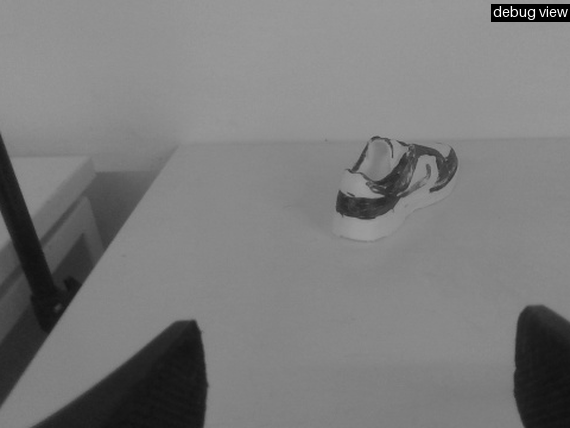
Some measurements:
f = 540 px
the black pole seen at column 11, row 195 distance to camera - 411 mm.
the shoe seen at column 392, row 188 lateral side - Right.
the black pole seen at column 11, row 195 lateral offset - Left by 260 mm.
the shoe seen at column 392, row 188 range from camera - 439 mm.
